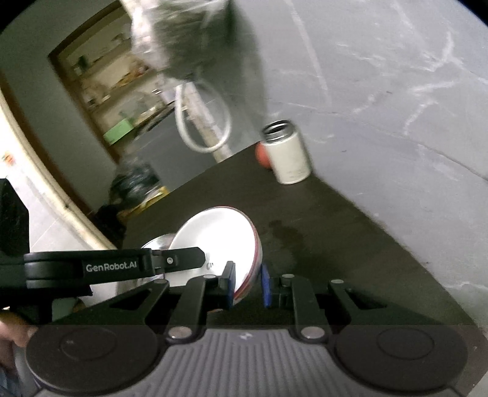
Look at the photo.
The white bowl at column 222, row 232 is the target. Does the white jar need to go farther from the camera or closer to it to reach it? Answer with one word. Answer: Closer.
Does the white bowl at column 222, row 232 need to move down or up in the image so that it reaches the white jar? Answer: Up.
